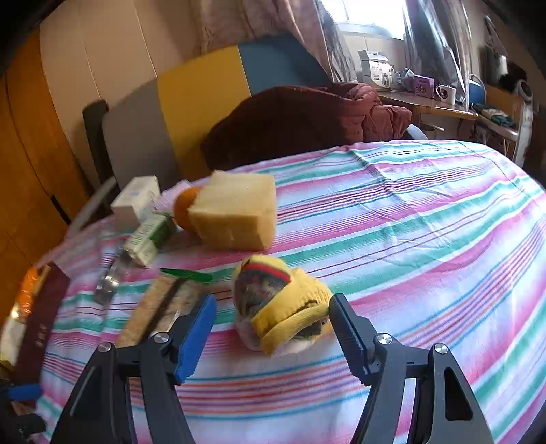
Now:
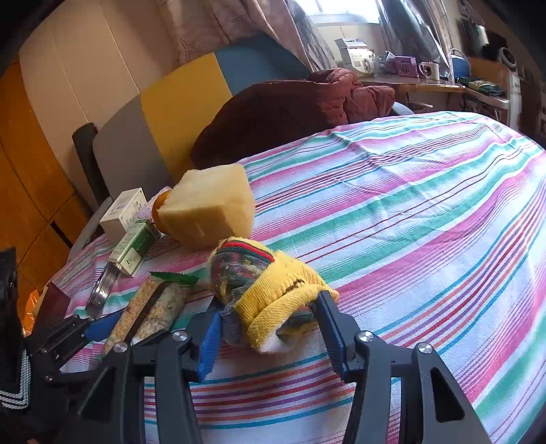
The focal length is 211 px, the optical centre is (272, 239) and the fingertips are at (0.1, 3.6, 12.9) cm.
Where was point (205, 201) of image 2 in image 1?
[240, 209]
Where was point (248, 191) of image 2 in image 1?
[275, 202]
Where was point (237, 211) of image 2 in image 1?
[267, 221]
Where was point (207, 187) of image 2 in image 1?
[240, 193]
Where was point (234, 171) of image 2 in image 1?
[267, 181]
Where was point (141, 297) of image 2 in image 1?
[155, 293]
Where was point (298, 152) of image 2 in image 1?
[318, 165]
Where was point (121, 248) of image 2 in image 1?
[138, 239]
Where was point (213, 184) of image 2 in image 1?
[247, 191]
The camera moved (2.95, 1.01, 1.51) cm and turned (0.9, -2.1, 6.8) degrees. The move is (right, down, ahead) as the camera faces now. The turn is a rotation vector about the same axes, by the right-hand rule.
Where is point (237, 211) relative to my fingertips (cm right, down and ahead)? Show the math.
Same point in image 1: (267, 221)
Lens distortion: small
Corrected for the turn = (267, 221) rotated by (-0.9, 2.1, -6.8) degrees = (273, 225)
Disparity in x = 273 - 237 = 36 px
Pixels from centre = 273 - 272 = 1 px
Depth = (focal length * move right - pixels from centre * move ahead) / disparity = (211 * 2.95 - 1 * 1.51) / 36 = (622.45 - 1.51) / 36 = 620.94 / 36 = 17.2 cm
Right of the camera = (x - centre x) * depth / focal length = (237 - 272) * 17.2 / 211 = -2.9 cm
Down from the camera = (y - centre y) * depth / focal length = (211 - 239) * 17.2 / 211 = -2.3 cm
Offset = (right, down, depth) - fingertips = (-2.9, -2.3, 17.2) - (0.1, 3.6, 12.9) = (-3.0, -5.9, 4.3) cm
Between the fingers? no
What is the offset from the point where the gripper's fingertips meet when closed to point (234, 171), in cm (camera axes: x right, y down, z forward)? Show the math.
Same point in image 1: (267, 181)
Lens distortion: small
Corrected for the turn = (267, 181) rotated by (-0.9, 2.1, -6.8) degrees = (268, 185)
Disparity in x = 268 - 234 = 34 px
Pixels from centre = 268 - 272 = -4 px
Depth = (focal length * move right - pixels from centre * move ahead) / disparity = (211 * 2.95 - (-4) * 1.51) / 34 = (622.45 - (-6.04)) / 34 = 628.49 / 34 = 18.5 cm
Right of the camera: about -3.5 cm
Down from the camera: about -6.2 cm
Offset = (right, down, depth) - fingertips = (-3.5, -6.2, 18.5) - (0.1, 3.6, 12.9) = (-3.6, -9.8, 5.6) cm
Between the fingers? no
